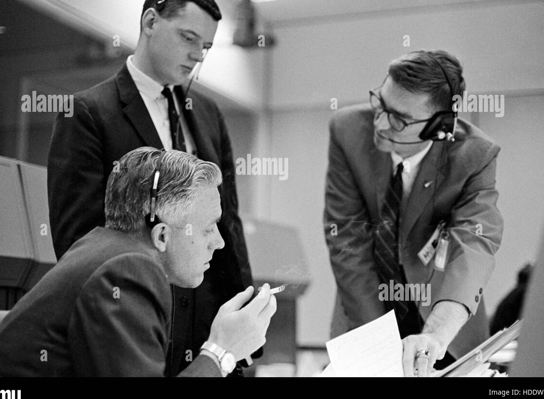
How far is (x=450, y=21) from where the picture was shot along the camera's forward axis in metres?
1.98

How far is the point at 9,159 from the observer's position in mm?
2132

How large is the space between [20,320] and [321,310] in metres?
0.86

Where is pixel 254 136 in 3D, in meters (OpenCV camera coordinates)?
(-0.05, -0.19, 2.08)

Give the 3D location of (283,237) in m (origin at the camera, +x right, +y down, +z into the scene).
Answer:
(0.03, 0.11, 2.07)

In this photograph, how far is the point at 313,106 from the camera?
82.7 inches

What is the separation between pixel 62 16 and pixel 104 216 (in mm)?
749

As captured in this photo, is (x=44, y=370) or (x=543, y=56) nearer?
(x=44, y=370)

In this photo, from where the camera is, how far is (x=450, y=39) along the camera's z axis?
6.46ft

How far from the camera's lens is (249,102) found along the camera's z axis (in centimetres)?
218

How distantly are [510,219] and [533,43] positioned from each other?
19.4 inches

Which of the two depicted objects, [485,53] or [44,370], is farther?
[485,53]

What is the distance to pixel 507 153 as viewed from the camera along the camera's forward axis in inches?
75.9

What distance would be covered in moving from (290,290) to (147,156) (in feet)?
1.95

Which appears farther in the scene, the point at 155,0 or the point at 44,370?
the point at 155,0

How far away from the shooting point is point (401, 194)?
201 cm

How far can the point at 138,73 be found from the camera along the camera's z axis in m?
2.03

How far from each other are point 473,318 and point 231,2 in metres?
1.14

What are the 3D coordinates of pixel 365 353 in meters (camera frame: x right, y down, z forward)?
(0.25, 0.41, 1.87)

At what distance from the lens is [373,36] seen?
2035 mm

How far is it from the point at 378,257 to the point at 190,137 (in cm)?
64
